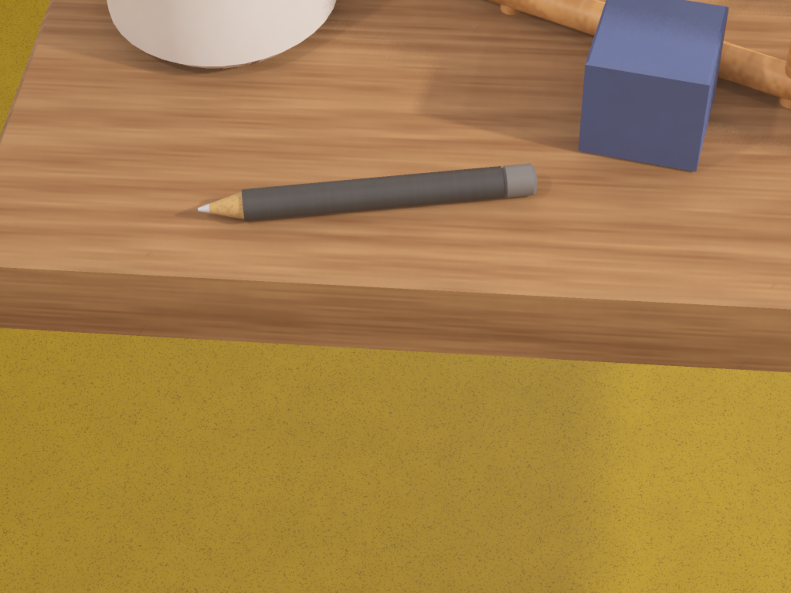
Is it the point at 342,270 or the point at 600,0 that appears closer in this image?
the point at 342,270

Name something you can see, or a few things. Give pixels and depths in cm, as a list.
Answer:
- pen (378,193): 43.8 cm

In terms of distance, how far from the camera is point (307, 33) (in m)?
0.484

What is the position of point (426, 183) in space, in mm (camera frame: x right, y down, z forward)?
(8, -31, 439)

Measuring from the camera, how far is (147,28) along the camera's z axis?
0.473 metres

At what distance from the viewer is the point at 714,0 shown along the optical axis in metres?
0.500

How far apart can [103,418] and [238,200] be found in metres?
1.037

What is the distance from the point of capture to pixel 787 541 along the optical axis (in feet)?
4.394

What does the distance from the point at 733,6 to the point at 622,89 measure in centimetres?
8.3

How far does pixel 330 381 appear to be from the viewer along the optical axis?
1.464m

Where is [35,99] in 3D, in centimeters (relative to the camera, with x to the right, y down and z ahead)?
(-10.6, -5.8, 47.8)

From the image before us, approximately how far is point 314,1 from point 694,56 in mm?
116

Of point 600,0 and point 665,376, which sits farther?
point 665,376

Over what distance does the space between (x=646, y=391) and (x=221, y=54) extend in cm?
102.2

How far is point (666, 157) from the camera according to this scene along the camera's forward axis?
44.9cm

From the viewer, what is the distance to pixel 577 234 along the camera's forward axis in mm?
437

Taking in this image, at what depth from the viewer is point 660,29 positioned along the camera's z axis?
0.440m

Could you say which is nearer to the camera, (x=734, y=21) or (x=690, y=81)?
(x=690, y=81)
